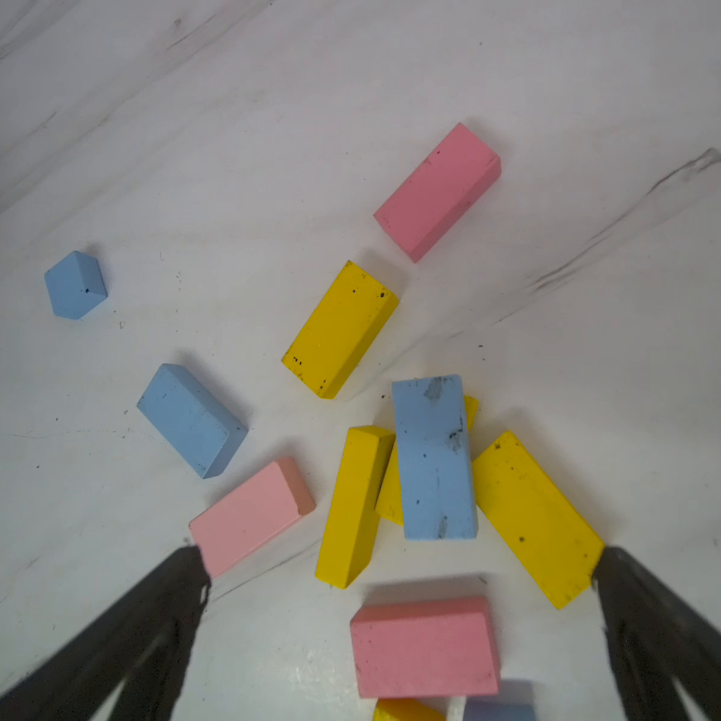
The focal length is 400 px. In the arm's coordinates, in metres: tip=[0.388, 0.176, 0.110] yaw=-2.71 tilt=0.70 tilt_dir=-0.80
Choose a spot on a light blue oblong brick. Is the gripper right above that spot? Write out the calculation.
Light blue oblong brick: pixel (433, 455)
Spot straight below the gripper: (444, 517)
Offset right in the picture ~ -0.004 m
Offset up in the picture ~ 0.023 m
Picture right, in the arm's axes = (cos(yaw), sin(yaw)) = (cos(-2.71), sin(-2.71)) = (-0.908, -0.418)
Picture up, in the arm's axes = (-sin(yaw), cos(yaw)) = (0.418, -0.908)
Move = offset right * picture right + offset up * picture up = -0.004 * (-0.908, -0.418) + 0.023 * (0.418, -0.908) = (0.013, -0.019) m
Goal = tip + move = (0.388, 0.176) + (0.013, -0.019) = (0.401, 0.157) m
Length of the move = sqrt(0.013**2 + (-0.019)**2) = 0.023 m
Lined up (within 0.02 m)? 0.023 >= 0.02, so no
